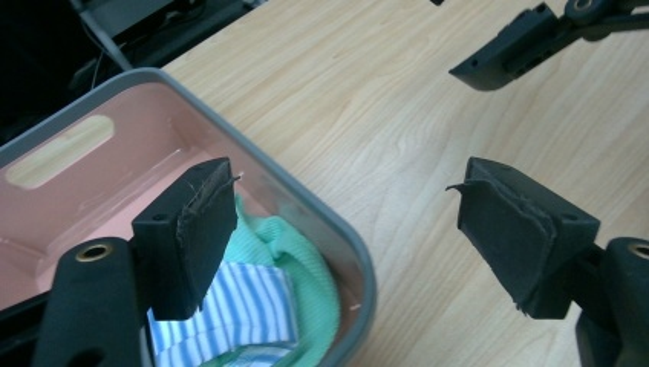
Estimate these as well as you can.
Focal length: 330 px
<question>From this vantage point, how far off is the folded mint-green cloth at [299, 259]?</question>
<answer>The camera is separated from the folded mint-green cloth at [299, 259] by 21.1 cm.</answer>
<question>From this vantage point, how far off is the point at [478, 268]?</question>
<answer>The camera is separated from the point at [478, 268] by 21.5 cm.</answer>
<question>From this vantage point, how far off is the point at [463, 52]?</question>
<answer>The camera is separated from the point at [463, 52] by 33.6 cm.</answer>
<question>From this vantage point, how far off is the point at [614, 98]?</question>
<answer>The camera is separated from the point at [614, 98] by 27.0 cm.</answer>
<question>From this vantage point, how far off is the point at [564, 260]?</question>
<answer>The camera is separated from the point at [564, 260] by 7.0 cm.</answer>
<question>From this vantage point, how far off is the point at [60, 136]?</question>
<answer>The camera is separated from the point at [60, 136] by 25.6 cm.</answer>
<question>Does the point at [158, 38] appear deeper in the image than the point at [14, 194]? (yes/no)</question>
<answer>yes</answer>
